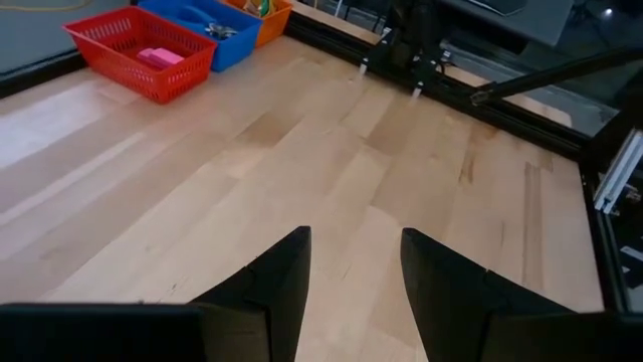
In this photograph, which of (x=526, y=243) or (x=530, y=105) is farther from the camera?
(x=530, y=105)

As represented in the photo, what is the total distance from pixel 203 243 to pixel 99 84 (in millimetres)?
288

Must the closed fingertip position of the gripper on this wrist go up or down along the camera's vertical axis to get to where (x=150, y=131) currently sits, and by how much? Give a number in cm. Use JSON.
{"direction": "up", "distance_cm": 8.4}

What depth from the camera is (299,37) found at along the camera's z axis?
63.7 cm

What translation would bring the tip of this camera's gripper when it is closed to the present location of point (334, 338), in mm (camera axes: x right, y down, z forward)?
(-2, 112, 166)

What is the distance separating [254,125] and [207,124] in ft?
0.198

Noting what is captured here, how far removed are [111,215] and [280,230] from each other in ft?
0.530

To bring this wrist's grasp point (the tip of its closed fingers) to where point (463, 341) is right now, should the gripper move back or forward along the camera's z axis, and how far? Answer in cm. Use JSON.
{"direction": "back", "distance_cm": 4.3}

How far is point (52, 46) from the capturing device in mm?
424

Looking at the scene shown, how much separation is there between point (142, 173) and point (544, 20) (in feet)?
3.530

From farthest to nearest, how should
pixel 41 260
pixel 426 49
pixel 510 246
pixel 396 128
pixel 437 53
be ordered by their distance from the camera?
pixel 437 53 > pixel 426 49 > pixel 396 128 > pixel 510 246 > pixel 41 260

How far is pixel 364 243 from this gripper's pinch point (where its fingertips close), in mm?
244

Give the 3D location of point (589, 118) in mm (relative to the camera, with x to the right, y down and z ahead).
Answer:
(2324, -584, 2824)

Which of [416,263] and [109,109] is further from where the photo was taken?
[109,109]

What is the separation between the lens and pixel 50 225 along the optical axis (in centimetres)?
28.7

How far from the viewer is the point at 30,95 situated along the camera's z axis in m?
0.386

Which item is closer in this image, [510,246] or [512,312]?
[512,312]

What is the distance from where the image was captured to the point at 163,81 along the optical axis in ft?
1.307

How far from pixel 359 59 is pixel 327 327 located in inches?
19.39

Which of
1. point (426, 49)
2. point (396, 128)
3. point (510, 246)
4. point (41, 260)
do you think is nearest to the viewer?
point (41, 260)

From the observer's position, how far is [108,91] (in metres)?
0.422

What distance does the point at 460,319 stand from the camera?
2.66 inches

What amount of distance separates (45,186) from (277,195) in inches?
8.84

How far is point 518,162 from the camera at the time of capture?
0.518 m

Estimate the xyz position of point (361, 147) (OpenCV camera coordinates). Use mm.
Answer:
(51, -52, 455)

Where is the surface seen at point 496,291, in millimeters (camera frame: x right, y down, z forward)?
(34, 21, 64)

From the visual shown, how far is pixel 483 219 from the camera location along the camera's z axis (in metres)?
0.410
